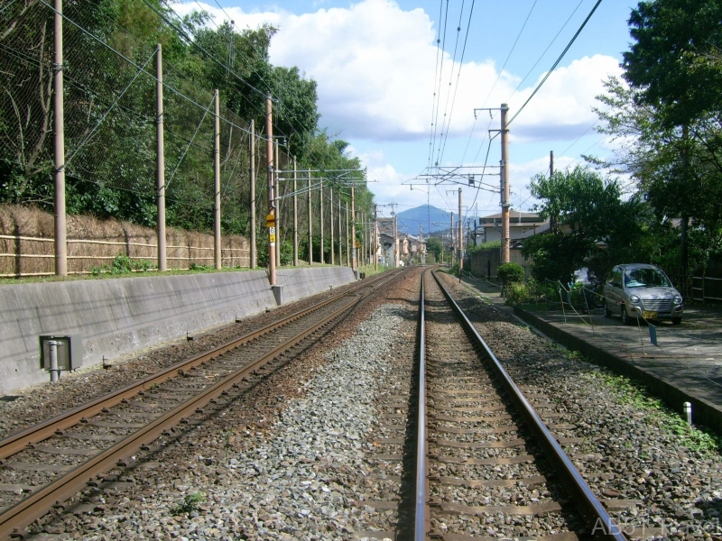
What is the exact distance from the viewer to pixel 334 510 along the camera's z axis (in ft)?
17.4

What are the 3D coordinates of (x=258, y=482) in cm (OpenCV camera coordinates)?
(-93, 193, 596)

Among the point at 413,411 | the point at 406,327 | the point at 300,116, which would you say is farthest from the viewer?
the point at 300,116

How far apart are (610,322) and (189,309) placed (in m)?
12.4

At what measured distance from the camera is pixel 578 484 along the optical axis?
5.45 meters

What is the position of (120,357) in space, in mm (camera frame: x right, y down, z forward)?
(-5051, 1829, 13805)

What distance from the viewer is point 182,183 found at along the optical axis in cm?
2983

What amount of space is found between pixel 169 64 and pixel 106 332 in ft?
66.0

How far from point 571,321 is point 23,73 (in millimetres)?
16342

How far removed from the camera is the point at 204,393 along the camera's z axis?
9.39 m

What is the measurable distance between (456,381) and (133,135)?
50.8ft

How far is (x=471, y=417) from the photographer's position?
8.49 metres

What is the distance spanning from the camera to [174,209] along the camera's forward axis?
101 ft

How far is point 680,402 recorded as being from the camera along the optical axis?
864 centimetres

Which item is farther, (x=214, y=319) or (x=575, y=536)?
(x=214, y=319)

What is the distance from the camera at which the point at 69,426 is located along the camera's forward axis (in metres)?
7.79

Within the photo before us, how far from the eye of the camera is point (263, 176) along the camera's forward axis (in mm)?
40000

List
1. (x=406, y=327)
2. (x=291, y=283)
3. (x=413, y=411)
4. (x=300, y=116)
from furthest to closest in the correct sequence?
(x=300, y=116)
(x=291, y=283)
(x=406, y=327)
(x=413, y=411)

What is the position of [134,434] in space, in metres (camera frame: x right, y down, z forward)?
(-2.48, 1.79, 7.17)

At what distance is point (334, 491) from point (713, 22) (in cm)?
1970

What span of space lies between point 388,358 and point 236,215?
25.2 metres

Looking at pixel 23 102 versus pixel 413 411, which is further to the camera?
pixel 23 102

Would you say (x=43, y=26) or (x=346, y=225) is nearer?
(x=43, y=26)
